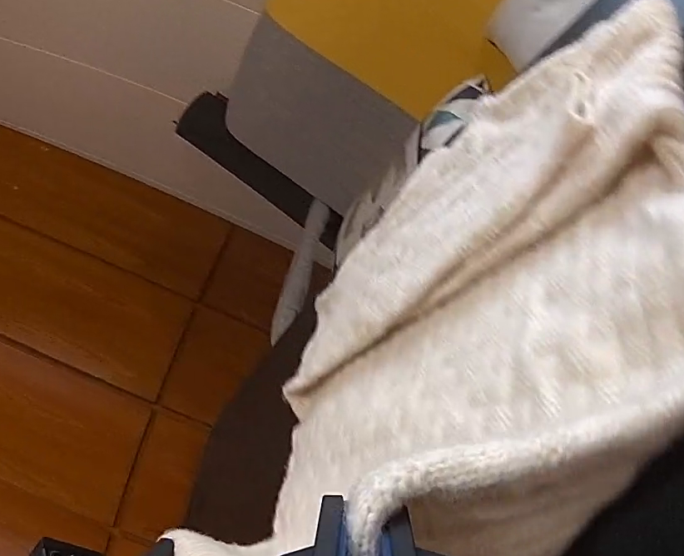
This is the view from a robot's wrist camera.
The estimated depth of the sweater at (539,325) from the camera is 0.23 metres.
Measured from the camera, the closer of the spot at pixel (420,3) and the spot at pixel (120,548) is the spot at pixel (420,3).
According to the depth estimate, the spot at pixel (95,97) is 1.52 metres from the camera.
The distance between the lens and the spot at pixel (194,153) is 1.67 metres.
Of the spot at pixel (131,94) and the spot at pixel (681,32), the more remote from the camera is the spot at pixel (131,94).
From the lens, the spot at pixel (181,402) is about 1.45 metres away.
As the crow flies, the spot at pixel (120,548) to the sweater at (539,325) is 1.34 metres.
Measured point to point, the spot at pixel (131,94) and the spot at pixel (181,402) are 1.00 metres apart.
